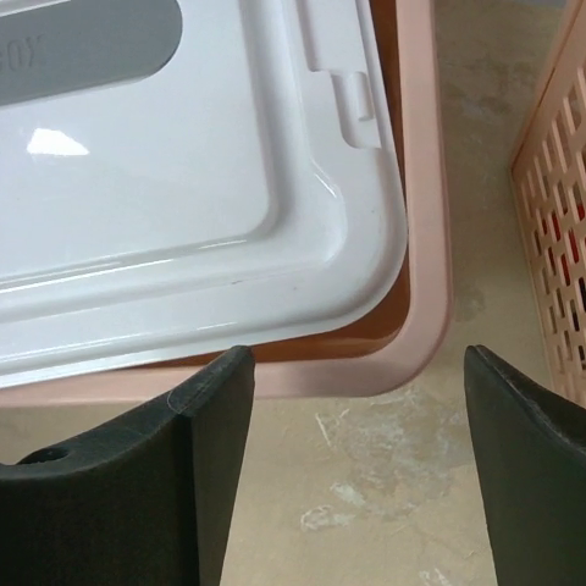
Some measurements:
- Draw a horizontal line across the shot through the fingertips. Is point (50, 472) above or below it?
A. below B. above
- A
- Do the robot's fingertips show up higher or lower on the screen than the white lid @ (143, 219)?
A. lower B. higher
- A
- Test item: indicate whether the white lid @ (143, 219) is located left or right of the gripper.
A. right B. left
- B
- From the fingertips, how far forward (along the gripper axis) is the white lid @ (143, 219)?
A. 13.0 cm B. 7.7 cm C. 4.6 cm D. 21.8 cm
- C
